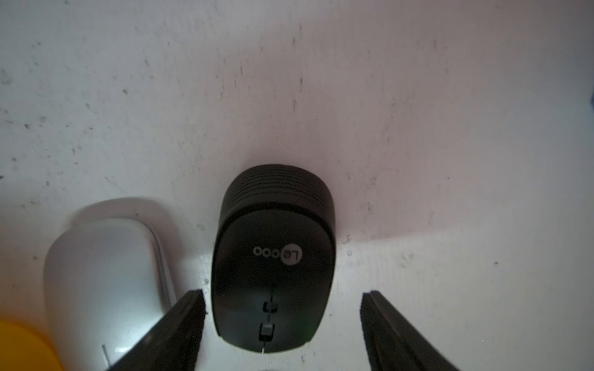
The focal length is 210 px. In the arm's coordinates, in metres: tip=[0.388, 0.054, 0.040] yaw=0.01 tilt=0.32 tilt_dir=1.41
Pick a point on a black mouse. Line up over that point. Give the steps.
Black mouse: pixel (273, 272)
Going straight down, the gripper lands at: (288, 303)
Offset right in the image ≈ -0.007 m
Offset up in the image ≈ 0.015 m
Image right, in the arm's axes = (cos(yaw), sin(yaw)) = (cos(0.01), sin(0.01)) = (1.000, 0.010)
Image up, in the arm's axes = (-sin(yaw), cos(yaw)) = (-0.010, 1.000)
Move = offset right * image right + offset up * image up = -0.007 * (1.000, 0.010) + 0.015 * (-0.010, 1.000) = (-0.007, 0.015) m
Target = tip + move = (0.388, 0.054) + (-0.007, 0.015) = (0.381, 0.069) m
Distance to move = sqrt((-0.007)^2 + 0.015^2) = 0.017 m
Lined up before moving (within 0.02 m)? 0.017 < 0.02, so yes
